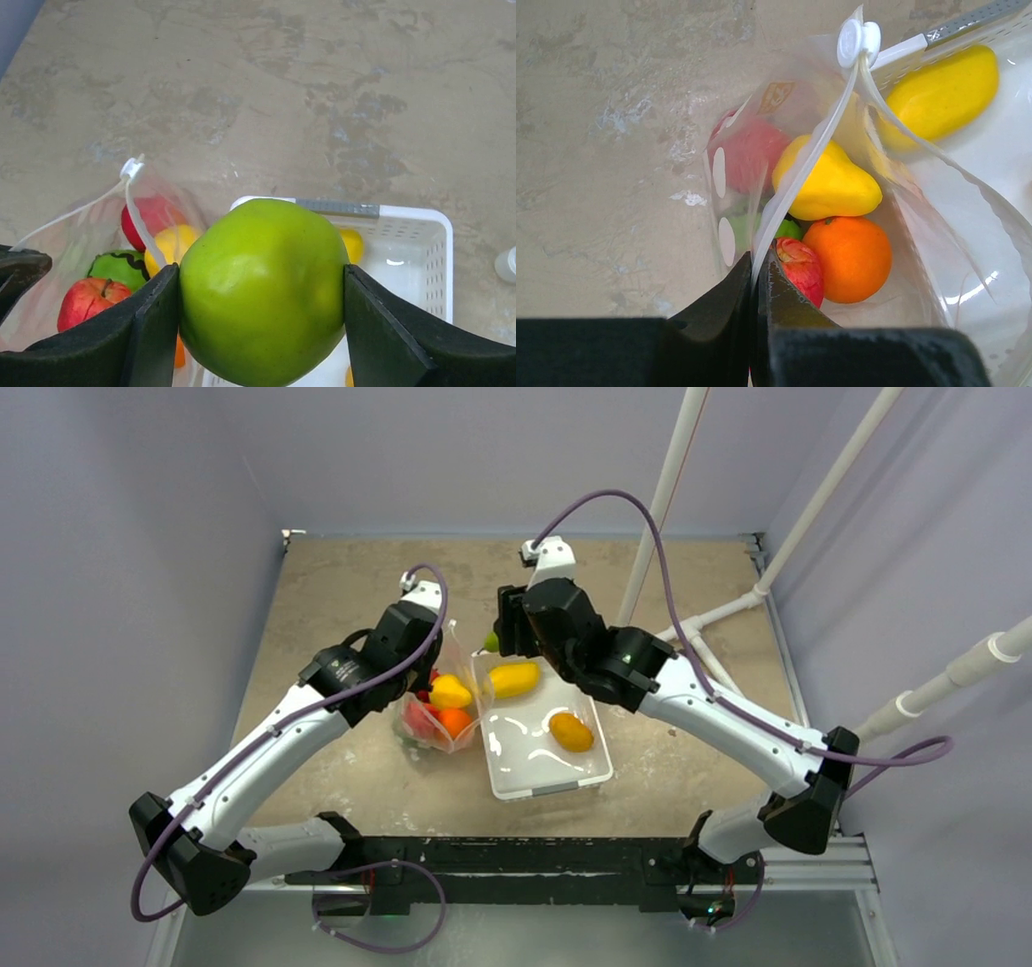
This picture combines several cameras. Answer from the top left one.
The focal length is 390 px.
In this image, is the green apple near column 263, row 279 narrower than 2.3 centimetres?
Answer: Nope
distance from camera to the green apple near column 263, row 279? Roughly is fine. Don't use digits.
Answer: Twelve centimetres
